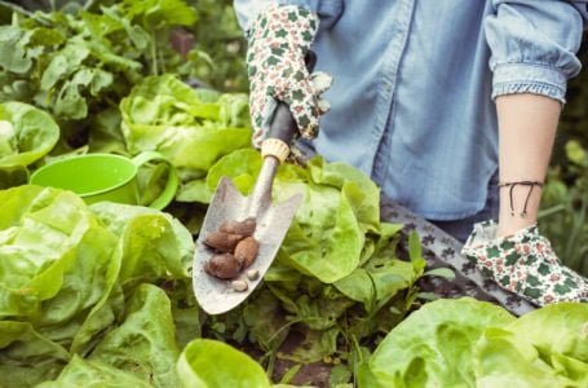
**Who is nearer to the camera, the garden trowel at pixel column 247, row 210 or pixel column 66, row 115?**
garden trowel at pixel column 247, row 210

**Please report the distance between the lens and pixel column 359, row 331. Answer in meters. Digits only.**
1.168

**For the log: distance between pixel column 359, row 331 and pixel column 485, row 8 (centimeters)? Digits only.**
39.6

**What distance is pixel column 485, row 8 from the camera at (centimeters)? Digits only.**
131.5

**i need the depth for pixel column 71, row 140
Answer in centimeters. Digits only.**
151.0

